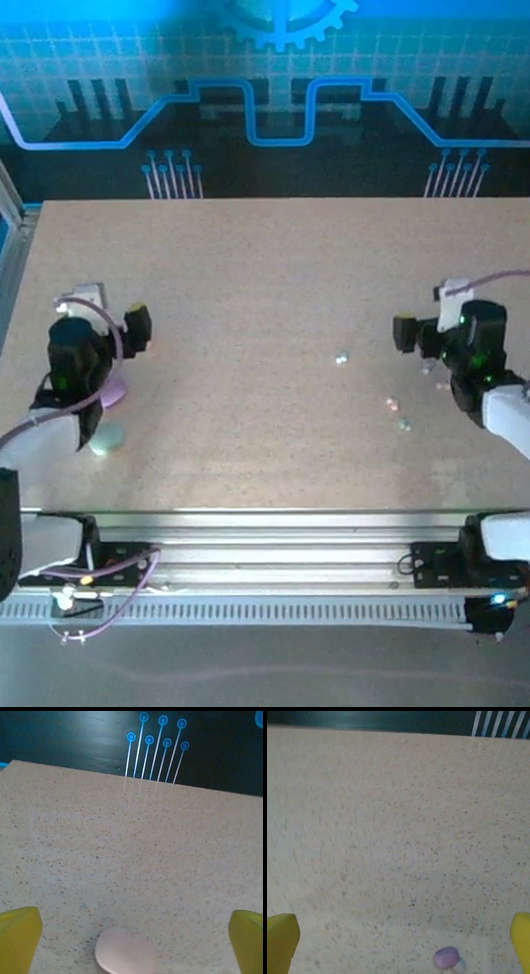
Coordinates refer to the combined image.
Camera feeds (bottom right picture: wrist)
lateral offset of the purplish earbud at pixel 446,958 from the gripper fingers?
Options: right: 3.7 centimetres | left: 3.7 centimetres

right: 3.7 centimetres

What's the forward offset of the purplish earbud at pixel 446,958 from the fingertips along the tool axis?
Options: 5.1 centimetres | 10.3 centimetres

5.1 centimetres

